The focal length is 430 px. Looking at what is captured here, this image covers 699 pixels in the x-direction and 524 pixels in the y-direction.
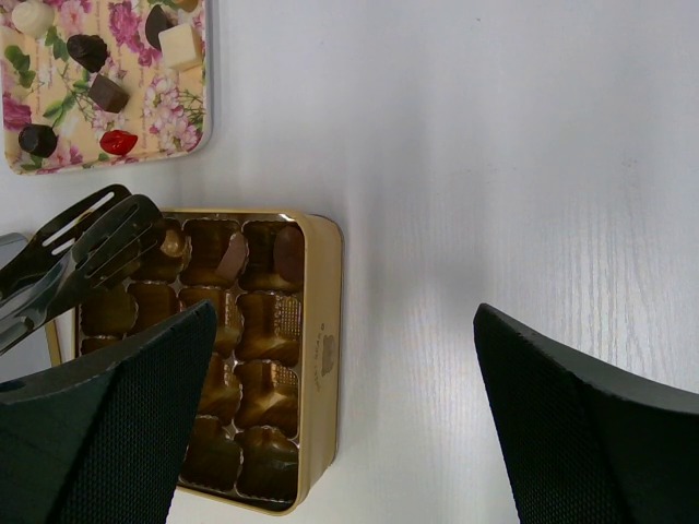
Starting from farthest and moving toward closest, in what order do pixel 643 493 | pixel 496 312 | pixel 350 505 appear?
pixel 350 505 > pixel 496 312 > pixel 643 493

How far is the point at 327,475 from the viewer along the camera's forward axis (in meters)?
0.300

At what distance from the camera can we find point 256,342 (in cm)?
27.4

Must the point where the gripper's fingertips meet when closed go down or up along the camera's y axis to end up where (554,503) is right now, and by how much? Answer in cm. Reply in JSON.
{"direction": "down", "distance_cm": 3.5}

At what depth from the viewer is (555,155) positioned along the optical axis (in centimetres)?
24.6

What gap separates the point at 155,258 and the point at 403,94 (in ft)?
0.665

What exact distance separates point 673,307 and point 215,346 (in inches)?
10.61

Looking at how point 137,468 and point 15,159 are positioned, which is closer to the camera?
point 137,468

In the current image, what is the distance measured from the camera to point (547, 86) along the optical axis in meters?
0.246

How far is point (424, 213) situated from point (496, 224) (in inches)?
1.75

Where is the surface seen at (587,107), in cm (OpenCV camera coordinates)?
(13.4, -8.7, 24.0)

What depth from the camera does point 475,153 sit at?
261 millimetres

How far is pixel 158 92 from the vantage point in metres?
0.332

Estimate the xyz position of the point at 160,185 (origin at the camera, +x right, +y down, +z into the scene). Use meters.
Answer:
(-0.152, -0.061, 0.338)

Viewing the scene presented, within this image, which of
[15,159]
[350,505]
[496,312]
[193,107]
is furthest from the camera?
[15,159]

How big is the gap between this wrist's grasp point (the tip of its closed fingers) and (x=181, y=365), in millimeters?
55

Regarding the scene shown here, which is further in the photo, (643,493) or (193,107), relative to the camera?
(193,107)

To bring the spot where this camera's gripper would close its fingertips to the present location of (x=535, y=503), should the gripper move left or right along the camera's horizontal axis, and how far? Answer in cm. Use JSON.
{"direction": "right", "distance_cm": 4.7}

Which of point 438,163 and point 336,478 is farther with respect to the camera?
point 336,478

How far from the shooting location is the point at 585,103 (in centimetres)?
24.0

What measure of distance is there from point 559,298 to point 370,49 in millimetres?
197

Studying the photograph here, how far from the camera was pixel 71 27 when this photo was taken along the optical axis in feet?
1.174

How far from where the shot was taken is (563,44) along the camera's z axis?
0.243m

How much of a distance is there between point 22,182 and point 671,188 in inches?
19.73

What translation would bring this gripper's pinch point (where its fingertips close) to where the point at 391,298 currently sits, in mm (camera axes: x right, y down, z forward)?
(29, 6, 132)

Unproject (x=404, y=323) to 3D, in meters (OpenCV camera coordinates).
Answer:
(0.035, 0.040, 0.278)

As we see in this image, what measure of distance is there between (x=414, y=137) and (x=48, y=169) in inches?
12.24
